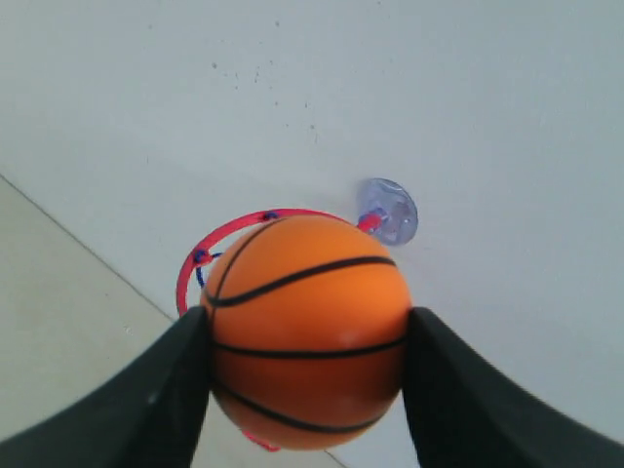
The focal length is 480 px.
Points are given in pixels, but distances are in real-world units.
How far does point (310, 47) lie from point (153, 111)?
175mm

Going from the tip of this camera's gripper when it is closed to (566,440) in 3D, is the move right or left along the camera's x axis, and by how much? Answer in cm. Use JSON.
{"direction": "right", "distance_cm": 3.5}

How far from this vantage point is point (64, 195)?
0.57 meters

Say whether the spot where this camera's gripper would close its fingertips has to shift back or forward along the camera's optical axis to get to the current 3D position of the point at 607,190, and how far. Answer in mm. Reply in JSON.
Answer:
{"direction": "forward", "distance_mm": 77}

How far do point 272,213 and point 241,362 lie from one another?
0.629ft

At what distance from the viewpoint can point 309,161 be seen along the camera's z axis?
0.30m

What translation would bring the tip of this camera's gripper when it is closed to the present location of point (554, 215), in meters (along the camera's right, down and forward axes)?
(0.108, -0.031, 0.094)

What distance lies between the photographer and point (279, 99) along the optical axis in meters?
0.30

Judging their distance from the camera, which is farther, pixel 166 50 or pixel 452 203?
pixel 166 50

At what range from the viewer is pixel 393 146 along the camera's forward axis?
0.26 m

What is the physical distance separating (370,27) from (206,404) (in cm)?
20.0

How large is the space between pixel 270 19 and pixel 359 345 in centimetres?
23.4

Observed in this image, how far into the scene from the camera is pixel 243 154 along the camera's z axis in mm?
339

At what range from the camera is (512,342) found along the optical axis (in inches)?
9.86

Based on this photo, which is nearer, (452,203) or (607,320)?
(607,320)

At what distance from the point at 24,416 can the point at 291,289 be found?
40.9 cm

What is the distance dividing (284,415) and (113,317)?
45.6 centimetres

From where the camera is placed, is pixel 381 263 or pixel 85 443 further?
pixel 381 263

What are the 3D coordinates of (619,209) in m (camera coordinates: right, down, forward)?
(0.125, -0.002, 0.197)

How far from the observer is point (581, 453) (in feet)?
0.20

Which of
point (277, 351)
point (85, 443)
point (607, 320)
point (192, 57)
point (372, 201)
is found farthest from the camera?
point (192, 57)

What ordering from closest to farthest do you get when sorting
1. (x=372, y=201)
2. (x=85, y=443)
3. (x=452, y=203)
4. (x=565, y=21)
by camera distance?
(x=85, y=443), (x=565, y=21), (x=452, y=203), (x=372, y=201)

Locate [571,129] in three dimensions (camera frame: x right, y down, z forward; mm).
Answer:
(107, -35, 198)

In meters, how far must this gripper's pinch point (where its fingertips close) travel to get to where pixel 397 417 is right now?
0.24

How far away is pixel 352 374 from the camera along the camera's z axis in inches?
3.96

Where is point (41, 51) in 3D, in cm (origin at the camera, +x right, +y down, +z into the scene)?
(-26.4, -16.0, 47.7)

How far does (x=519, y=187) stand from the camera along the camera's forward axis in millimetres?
221
